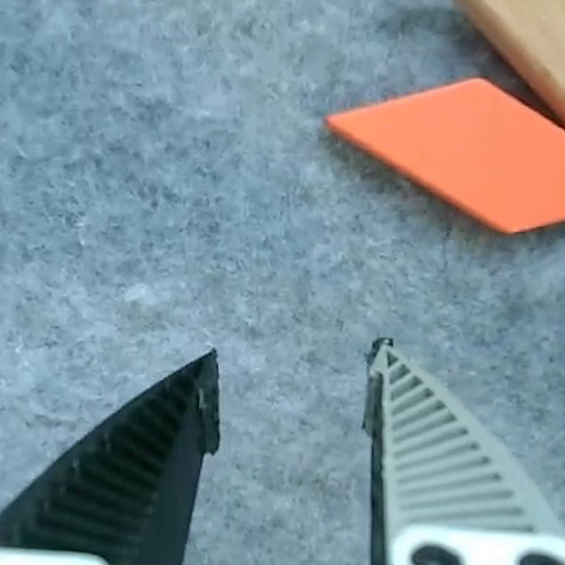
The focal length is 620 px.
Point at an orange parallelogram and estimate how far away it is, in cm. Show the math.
Position in the image: (491, 154)
Endpoints: (459, 208), (523, 104)
Span in pixels = √((523 - 459)² + (208 - 104)²) = 122 px
Actual span ≈ 2.5 cm
Depth = focal length × actual span / span in pixels = 620 × 2.5 / 122 = 12.7 cm
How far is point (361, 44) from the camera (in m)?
0.140
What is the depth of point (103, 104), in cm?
14.4
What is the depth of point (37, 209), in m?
0.149
